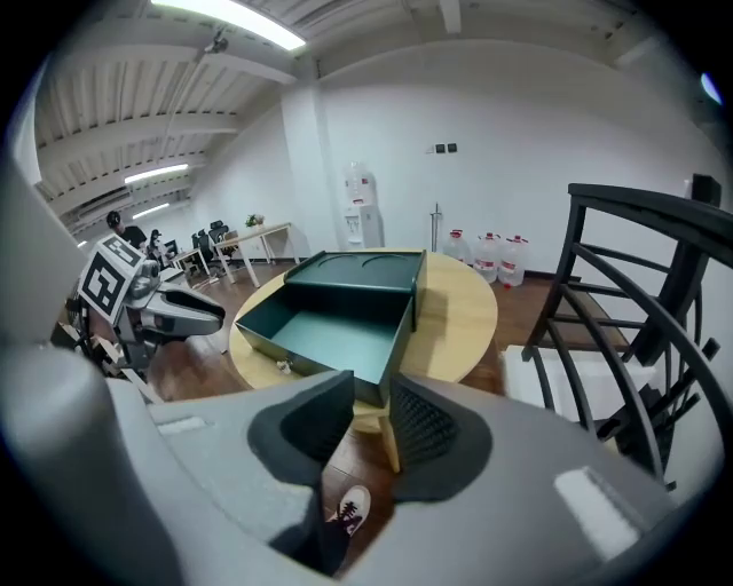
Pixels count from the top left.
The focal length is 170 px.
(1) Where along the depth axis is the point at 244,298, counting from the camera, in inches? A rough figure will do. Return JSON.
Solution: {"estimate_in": 76}
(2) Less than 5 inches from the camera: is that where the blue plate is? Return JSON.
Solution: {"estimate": null}
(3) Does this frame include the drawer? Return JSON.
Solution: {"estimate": true}
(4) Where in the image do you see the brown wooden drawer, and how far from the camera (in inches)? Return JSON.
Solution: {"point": null, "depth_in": null}
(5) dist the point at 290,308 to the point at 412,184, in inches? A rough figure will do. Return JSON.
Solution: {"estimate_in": 71}
